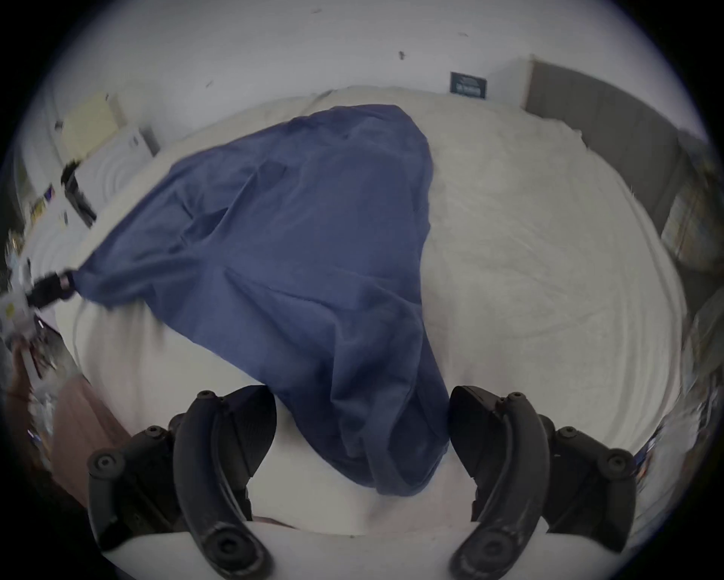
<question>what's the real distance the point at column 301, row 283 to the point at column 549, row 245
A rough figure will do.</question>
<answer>20 centimetres</answer>
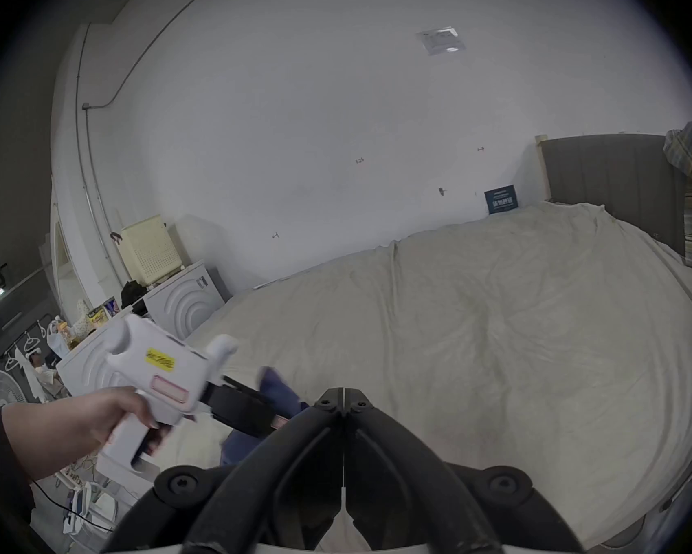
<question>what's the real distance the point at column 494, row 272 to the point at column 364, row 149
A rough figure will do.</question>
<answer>89 centimetres</answer>
